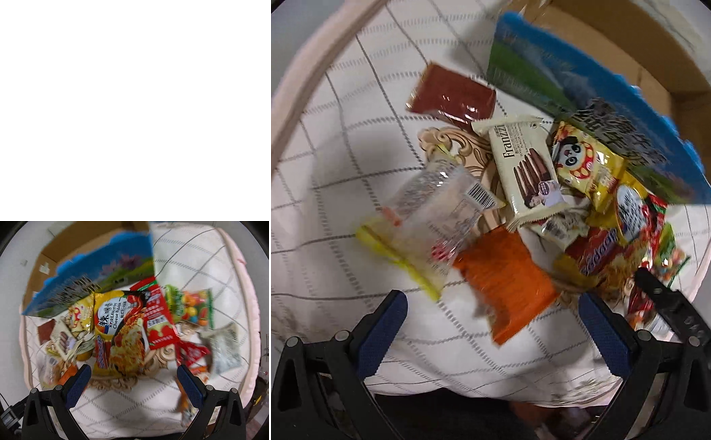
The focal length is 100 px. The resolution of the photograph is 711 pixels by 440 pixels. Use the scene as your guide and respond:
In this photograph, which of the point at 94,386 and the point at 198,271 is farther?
the point at 94,386

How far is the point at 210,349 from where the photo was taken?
16.1 centimetres

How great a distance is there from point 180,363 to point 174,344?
3.6cm

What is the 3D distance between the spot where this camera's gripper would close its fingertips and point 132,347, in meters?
0.062

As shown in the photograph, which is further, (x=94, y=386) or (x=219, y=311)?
(x=94, y=386)

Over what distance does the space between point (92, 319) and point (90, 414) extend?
21.5cm

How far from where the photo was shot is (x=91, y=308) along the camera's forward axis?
210mm

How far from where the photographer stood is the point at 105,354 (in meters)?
0.197

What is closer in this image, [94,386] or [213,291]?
[213,291]

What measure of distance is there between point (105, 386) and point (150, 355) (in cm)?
11.0

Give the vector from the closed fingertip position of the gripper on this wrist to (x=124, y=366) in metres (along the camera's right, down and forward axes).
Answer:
(-0.019, 0.023, 0.060)

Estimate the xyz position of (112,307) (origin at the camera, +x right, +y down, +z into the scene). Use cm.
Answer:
(-4.2, -5.5, 20.0)

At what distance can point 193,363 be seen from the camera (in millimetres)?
165

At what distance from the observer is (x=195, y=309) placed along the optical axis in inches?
6.48

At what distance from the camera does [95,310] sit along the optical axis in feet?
0.675

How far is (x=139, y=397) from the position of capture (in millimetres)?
167

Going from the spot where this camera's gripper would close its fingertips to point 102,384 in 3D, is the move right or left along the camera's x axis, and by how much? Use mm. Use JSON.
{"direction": "left", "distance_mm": 65}

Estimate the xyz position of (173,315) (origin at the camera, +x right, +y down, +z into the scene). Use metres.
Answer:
(0.072, -0.035, 0.180)

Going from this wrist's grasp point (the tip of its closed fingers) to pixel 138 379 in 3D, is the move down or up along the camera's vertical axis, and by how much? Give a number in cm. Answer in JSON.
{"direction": "down", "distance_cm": 4.6}

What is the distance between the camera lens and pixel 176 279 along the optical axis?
0.551 ft

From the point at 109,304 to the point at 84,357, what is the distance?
0.420 feet

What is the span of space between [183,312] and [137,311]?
0.087 meters

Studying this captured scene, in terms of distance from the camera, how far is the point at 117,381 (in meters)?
0.186

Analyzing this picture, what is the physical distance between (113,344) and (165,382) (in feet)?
0.397

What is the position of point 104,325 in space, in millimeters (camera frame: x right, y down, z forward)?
(-57, -19, 200)
